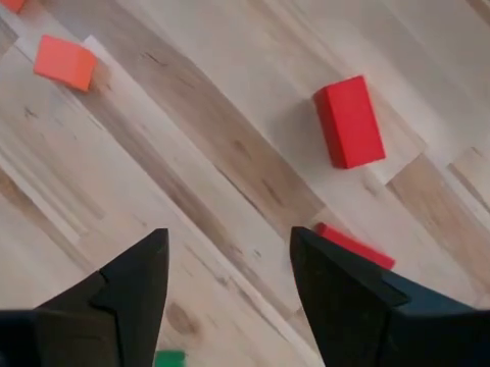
What move in the gripper's own frame would carry the fingertips to the orange block at pixel column 65, row 61 (centimeters)? A rough figure will do.
left by 11 cm, up by 6 cm, forward by 16 cm

What move in the gripper's own frame would carry the fingertips to the red block at pixel column 344, row 107 (centimeters)? A rough figure will do.
right by 9 cm, up by 3 cm, forward by 14 cm

